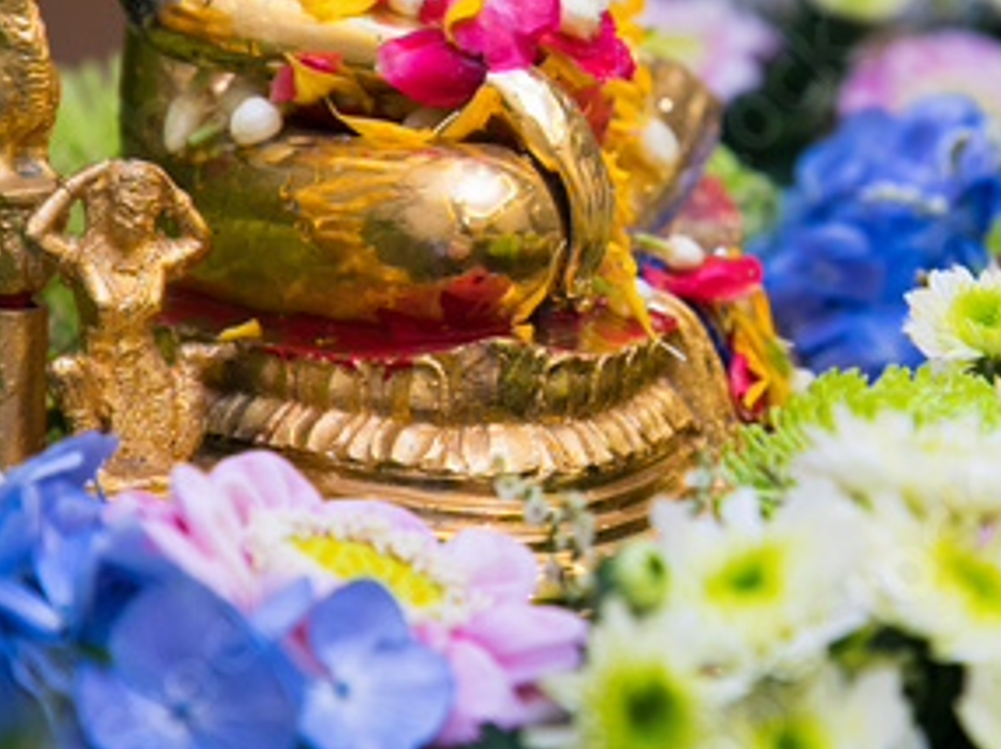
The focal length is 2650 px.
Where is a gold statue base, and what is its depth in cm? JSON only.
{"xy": [477, 421], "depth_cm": 60.6}
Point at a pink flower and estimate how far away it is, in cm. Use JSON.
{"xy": [379, 544], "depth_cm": 54.6}
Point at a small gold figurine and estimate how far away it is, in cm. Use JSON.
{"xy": [127, 313], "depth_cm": 58.7}
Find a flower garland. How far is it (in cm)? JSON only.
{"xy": [474, 29], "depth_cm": 62.1}
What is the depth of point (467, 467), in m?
0.594
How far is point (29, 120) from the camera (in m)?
0.601
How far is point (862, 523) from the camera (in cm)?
50.7
